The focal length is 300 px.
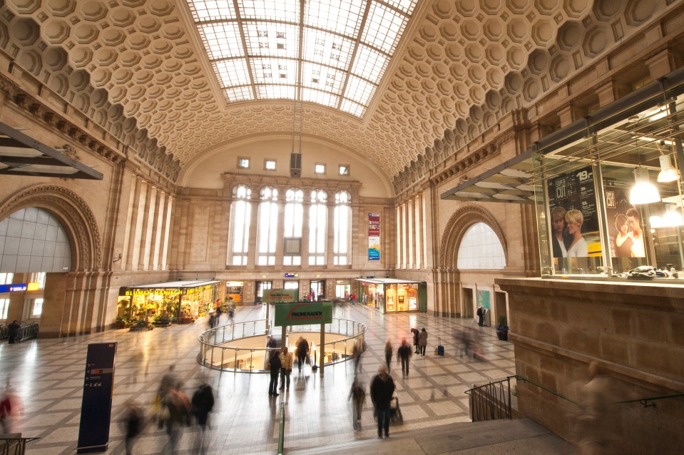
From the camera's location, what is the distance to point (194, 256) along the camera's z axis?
29.5 metres

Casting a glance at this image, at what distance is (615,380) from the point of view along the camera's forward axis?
12.5 ft

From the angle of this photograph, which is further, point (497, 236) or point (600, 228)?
point (497, 236)

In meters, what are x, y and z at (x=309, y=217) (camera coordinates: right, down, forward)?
(-3.54, -1.06, 32.66)

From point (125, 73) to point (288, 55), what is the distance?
11.3 metres

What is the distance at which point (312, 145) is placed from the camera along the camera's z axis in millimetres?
33500

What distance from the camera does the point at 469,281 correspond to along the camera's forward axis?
20953 millimetres

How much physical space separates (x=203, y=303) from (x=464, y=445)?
2363 cm

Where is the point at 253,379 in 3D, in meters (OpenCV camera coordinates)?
(-2.81, 4.82, 9.42)

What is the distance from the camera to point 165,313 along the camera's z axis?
19531mm

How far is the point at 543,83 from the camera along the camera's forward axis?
1405cm

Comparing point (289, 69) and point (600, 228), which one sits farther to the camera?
point (289, 69)

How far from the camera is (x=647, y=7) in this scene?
9.80 metres

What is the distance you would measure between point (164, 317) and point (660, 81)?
23638 millimetres

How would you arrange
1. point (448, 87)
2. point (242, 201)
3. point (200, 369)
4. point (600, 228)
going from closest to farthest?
point (600, 228) → point (200, 369) → point (448, 87) → point (242, 201)

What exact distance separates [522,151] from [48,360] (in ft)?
74.8

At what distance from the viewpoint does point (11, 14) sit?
11.6 m

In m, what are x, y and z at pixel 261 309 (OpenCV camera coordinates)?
(-7.33, 7.49, 26.94)

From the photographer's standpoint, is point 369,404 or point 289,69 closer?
point 369,404

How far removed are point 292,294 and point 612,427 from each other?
1215cm

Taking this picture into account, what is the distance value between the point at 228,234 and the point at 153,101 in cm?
1378

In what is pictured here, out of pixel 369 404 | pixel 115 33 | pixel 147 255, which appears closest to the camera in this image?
pixel 369 404

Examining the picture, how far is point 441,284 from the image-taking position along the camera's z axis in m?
23.0
